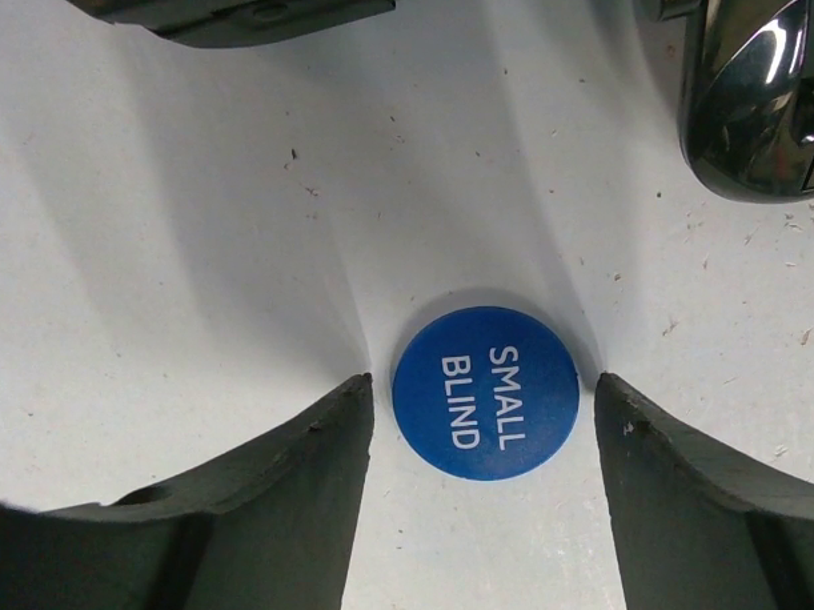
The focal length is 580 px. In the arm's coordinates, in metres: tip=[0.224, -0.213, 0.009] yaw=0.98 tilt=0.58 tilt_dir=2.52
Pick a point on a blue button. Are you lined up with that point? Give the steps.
Blue button: pixel (484, 382)
Where the gripper would land: (484, 389)
Error right in the picture ≈ 0.001 m
Error up in the picture ≈ 0.003 m
Picture right, in the arm's axes = (cos(yaw), sin(yaw)) = (cos(0.98), sin(0.98)) = (0.557, 0.830)
Picture up, in the arm's axes = (-sin(yaw), cos(yaw)) = (-0.830, 0.557)
Move = error right × picture right + error up × picture up = 0.001 × (0.557, 0.830) + 0.003 × (-0.830, 0.557) = (-0.002, 0.003) m
Goal = tip + move = (0.224, -0.213) + (-0.002, 0.003) = (0.222, -0.210) m
Distance to move = √((-0.002)² + 0.003²) = 0.004 m
Lined up (within 0.02 m)? 0.004 < 0.02, so yes
